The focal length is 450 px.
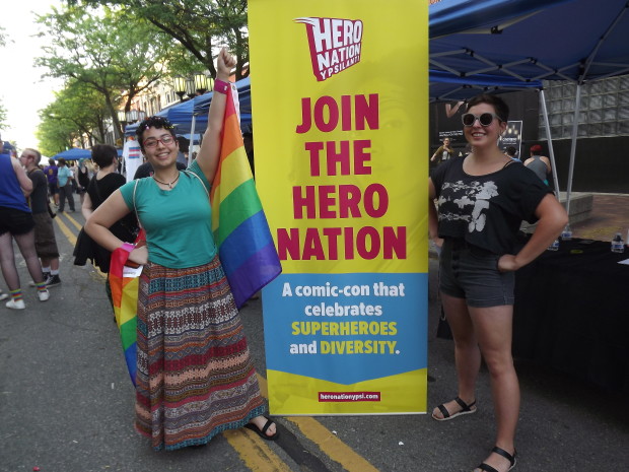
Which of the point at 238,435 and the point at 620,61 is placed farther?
the point at 620,61

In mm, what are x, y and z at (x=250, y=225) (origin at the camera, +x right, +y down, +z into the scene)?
(-347, -55, 2434)

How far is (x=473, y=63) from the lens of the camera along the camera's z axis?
4.69 meters

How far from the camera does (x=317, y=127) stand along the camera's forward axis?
8.34 feet

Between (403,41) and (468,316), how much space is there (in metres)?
1.53

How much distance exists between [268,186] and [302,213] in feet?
0.84

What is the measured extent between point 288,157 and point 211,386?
1.36 meters

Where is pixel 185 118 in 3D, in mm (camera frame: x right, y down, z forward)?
(-2595, -2361, 9055)

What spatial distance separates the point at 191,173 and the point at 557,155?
12.4 m

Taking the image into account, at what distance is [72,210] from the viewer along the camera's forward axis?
1533 cm

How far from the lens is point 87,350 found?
4086 mm

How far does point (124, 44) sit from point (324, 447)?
2684cm

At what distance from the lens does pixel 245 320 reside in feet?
15.5

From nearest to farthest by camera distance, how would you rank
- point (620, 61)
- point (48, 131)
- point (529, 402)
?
point (529, 402)
point (620, 61)
point (48, 131)

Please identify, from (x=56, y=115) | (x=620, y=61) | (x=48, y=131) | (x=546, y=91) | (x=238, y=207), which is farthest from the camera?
(x=48, y=131)

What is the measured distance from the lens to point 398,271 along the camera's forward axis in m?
2.65

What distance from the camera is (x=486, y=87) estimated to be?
5953 millimetres

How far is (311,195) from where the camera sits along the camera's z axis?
103 inches

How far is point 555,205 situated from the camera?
209 cm

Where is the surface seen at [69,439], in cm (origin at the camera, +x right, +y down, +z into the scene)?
(-149, 124, 275)

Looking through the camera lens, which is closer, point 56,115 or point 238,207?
point 238,207

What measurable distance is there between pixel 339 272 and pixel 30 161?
17.6ft

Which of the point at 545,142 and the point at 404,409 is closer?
the point at 404,409
